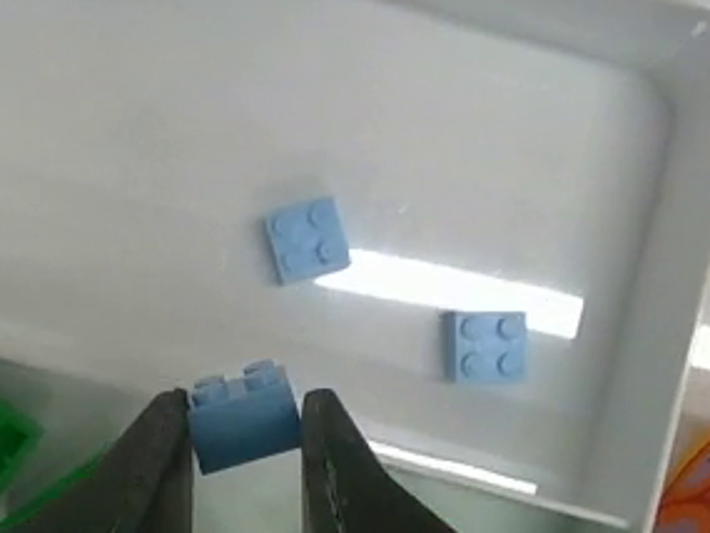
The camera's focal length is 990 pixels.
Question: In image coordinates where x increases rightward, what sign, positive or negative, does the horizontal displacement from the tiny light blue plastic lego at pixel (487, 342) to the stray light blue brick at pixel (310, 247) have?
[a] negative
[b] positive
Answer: a

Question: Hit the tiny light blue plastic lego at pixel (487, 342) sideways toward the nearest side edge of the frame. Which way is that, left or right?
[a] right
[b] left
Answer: a

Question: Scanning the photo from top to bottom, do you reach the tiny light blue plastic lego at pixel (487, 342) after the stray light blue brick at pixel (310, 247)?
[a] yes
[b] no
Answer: a

